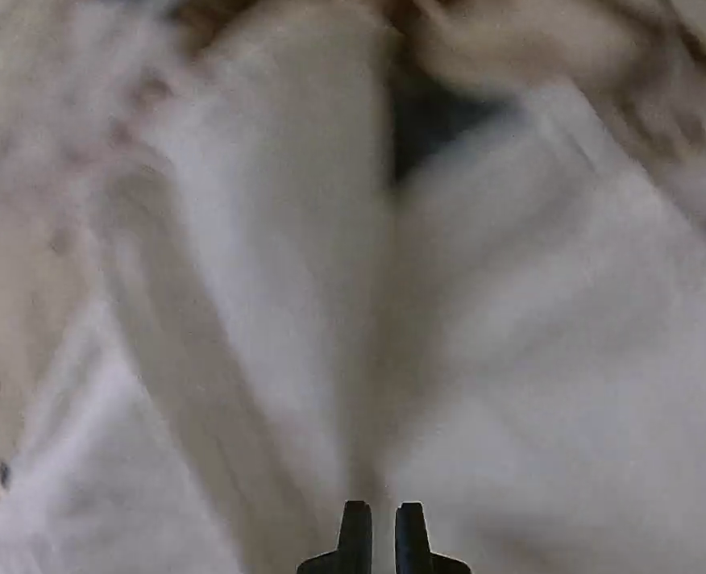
Say the depth of the spot at [411, 81]. Report lengths in metres.
0.166 m
Depth of the spot at [578, 380] from the viewer, in metres?
0.121 m
Is the spot at [241, 490] further away from the camera than the spot at [558, 522]? Reply YES or NO.
YES
In this photo, does the spot at [97, 550] lie less than 0.3 m from the point the shot was taken from? Reply YES or NO.
YES
